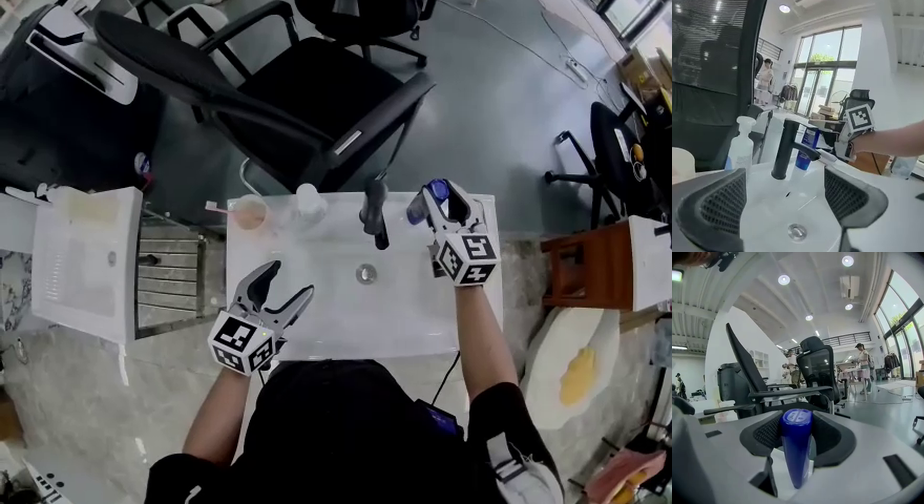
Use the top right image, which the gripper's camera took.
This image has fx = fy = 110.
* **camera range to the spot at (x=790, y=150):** 0.31 metres
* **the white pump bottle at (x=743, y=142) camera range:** 0.21 metres
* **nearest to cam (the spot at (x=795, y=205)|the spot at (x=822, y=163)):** The spot at (x=795, y=205)
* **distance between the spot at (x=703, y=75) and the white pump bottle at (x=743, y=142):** 0.22 metres
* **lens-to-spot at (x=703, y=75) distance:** 0.23 metres
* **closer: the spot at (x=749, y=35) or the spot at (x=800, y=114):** The spot at (x=749, y=35)
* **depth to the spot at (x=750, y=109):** 0.28 metres
